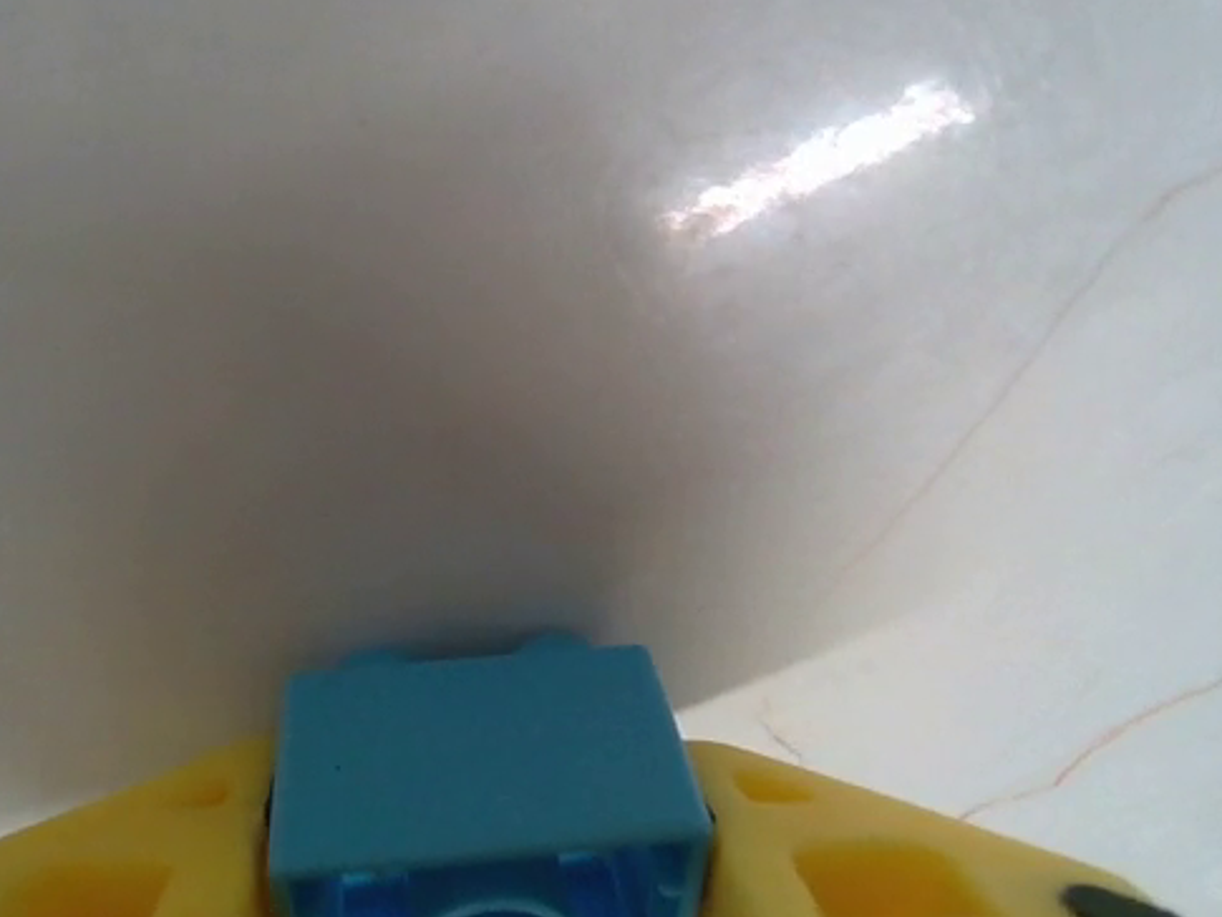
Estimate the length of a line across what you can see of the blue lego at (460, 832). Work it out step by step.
Real size ≈ 3.1 cm
Edges: (270, 832), (709, 832)
Size in the image = 709 − 270 = 439 px
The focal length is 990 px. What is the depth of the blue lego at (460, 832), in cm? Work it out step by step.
Depth = focal length × real size ÷ size in the image = 990 × 3.1 ÷ 439 = 7.0 cm
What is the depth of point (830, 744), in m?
0.11
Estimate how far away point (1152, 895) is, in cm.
13.7
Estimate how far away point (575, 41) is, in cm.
6.5
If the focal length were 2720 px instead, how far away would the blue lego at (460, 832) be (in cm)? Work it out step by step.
Depth = focal length × real size ÷ size in the image = 2720 × 3.1 ÷ 439 = 19.2 cm
